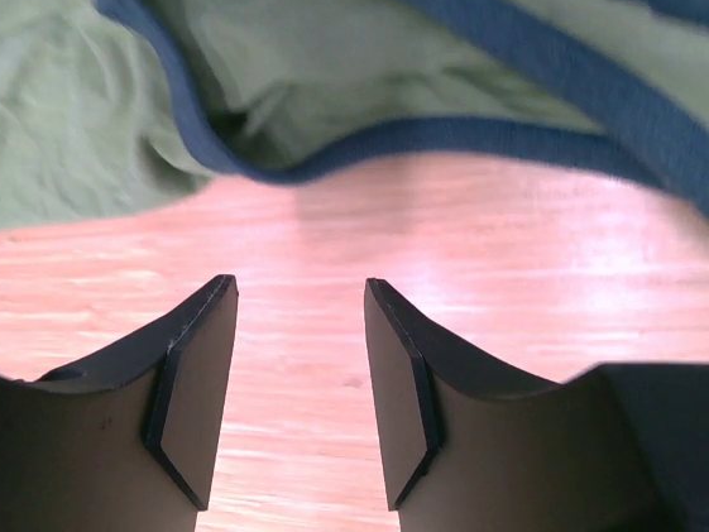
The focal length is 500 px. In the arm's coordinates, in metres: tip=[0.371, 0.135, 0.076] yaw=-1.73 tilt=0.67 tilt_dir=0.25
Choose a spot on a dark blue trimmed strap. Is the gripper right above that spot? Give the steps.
Dark blue trimmed strap: at (660, 139)
Spot straight below the gripper: (344, 233)
Offset right in the image ≈ 0.096 m
Offset up in the image ≈ 0.046 m
Image right, in the arm's axes = (cos(yaw), sin(yaw)) = (cos(-1.73), sin(-1.73)) = (-0.159, -0.987)
Image up, in the arm's axes = (-sin(yaw), cos(yaw)) = (0.987, -0.159)
Move = offset right · image right + offset up · image up = 0.096 · (-0.159, -0.987) + 0.046 · (0.987, -0.159) = (0.030, -0.102) m
New position = tip + move = (0.371, 0.135) + (0.030, -0.102) = (0.401, 0.033) m
Length of the move = √(0.030² + (-0.102)²) = 0.106 m
Lined up (within 0.02 m)? 0.106 ≥ 0.02, so no
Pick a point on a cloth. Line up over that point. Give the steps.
Cloth: at (95, 70)
Spot straight below the gripper: (344, 233)
Offset right in the image ≈ -0.102 m
Offset up in the image ≈ 0.066 m
Image right, in the arm's axes = (cos(yaw), sin(yaw)) = (cos(-1.73), sin(-1.73)) = (-0.159, -0.987)
Image up, in the arm's axes = (-sin(yaw), cos(yaw)) = (0.987, -0.159)
Move = offset right · image right + offset up · image up = -0.102 · (-0.159, -0.987) + 0.066 · (0.987, -0.159) = (0.081, 0.090) m
New position = tip + move = (0.371, 0.135) + (0.081, 0.090) = (0.452, 0.225) m
Length of the move = √(0.081² + 0.090²) = 0.121 m
Lined up before moving (within 0.02 m)? 0.121 ≥ 0.02, so no
